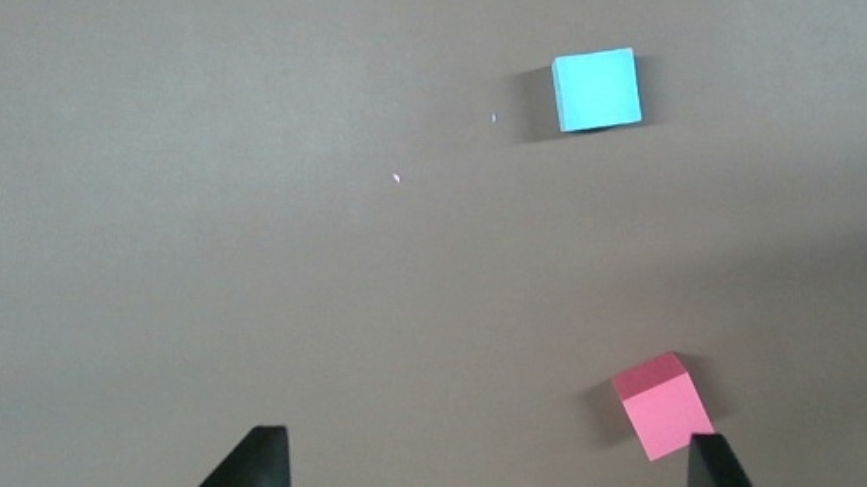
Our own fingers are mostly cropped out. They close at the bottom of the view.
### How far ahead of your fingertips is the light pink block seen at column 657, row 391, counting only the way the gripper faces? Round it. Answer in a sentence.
Counting only the direction the gripper points, the light pink block seen at column 657, row 391 is ahead of the jaw tips by 16in.

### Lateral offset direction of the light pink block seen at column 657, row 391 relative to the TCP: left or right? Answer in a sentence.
To bring the tool in line with the light pink block seen at column 657, row 391, nudge it right.

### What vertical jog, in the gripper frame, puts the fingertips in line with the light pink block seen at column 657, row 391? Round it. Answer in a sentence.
The up/down offset of the light pink block seen at column 657, row 391 from the tool axis, in the tool frame, is 5in down.

